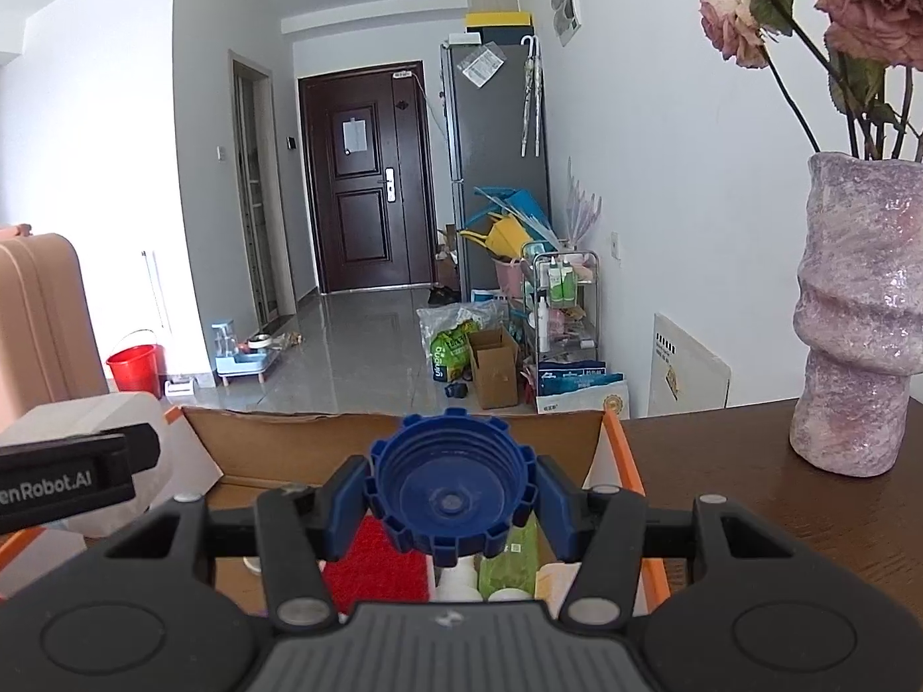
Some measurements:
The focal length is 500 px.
Operator: distance from the purple vase at (867, 361) to the blue cap at (447, 486)?
A. 0.308 meters
B. 0.072 meters
C. 0.635 meters
D. 0.149 meters
Robot: A.
Operator: Next: the purple vase at (867, 361) or the blue cap at (447, 486), which is closer to the camera?
A. the purple vase
B. the blue cap
Robot: B.
Operator: Can you estimate how wide the blue cap at (447, 486) actually is?
A. 0.046 meters
B. 0.010 meters
C. 0.005 meters
D. 0.021 meters
Robot: A.
